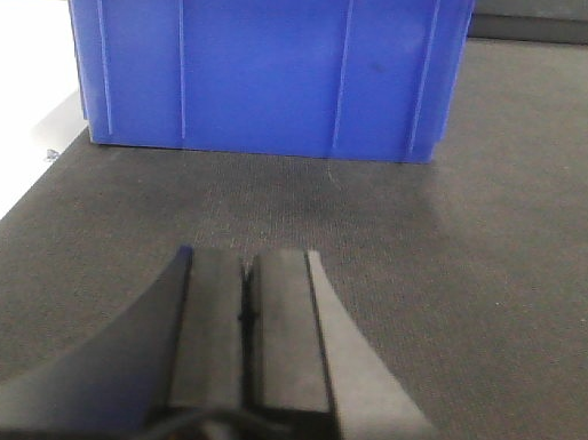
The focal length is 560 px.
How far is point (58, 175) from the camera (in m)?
0.470
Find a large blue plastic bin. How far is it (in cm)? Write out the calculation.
Pixel: (271, 55)
Edge pixels: (72, 29), (462, 52)
Apparent size = √((462 − 72)² + (52 − 29)²) = 391 px
Real size ≈ 32.7 cm
Depth = focal length × real size / apparent size = 560 × 32.7 / 391 = 46.8 cm
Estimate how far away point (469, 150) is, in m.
0.549
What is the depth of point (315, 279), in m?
0.108
